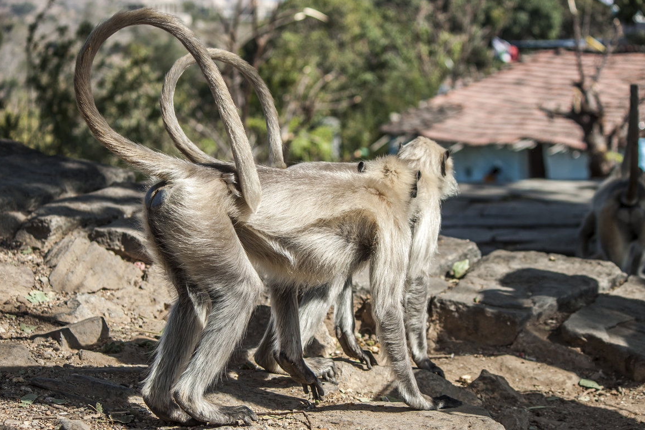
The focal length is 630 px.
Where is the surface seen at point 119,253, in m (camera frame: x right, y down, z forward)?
(-1.67, 0.31, 5.16)

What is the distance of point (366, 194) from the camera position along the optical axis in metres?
3.43

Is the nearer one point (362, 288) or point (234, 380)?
point (234, 380)

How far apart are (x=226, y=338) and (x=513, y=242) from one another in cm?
649

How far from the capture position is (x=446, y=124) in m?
17.2

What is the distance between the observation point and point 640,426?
392cm

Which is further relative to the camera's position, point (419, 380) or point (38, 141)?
point (38, 141)

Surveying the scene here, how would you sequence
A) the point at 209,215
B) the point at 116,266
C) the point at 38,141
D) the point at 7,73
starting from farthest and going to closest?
the point at 7,73
the point at 38,141
the point at 116,266
the point at 209,215

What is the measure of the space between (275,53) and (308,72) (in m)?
5.07

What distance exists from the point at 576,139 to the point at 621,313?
11.2 meters

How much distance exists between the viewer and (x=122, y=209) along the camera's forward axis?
5.59 meters

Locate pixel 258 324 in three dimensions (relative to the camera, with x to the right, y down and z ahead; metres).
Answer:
(-0.49, 0.83, 4.76)

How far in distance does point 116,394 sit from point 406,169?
2.06m

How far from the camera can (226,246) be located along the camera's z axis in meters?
2.96

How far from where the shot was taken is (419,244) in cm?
419

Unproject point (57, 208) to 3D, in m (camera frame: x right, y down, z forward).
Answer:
(-2.26, -0.06, 5.37)

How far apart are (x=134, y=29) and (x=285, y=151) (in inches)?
1036

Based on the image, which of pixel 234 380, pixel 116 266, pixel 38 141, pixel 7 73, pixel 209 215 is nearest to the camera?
pixel 209 215

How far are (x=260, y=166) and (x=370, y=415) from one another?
1498mm

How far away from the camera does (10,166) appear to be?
19.6 feet

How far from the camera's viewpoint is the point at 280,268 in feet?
11.2

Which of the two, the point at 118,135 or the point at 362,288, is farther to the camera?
the point at 362,288

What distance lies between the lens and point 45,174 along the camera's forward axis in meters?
6.02
